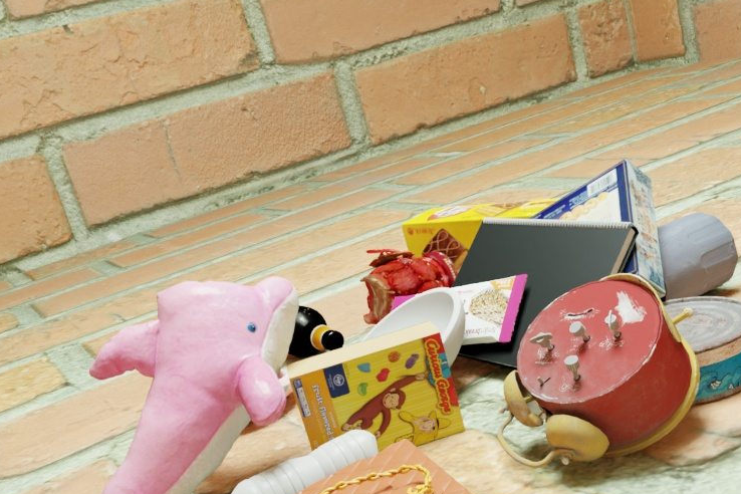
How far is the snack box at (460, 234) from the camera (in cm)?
107.6
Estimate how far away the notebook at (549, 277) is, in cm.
86.6
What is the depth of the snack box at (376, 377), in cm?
76.4
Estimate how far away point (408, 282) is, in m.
1.024
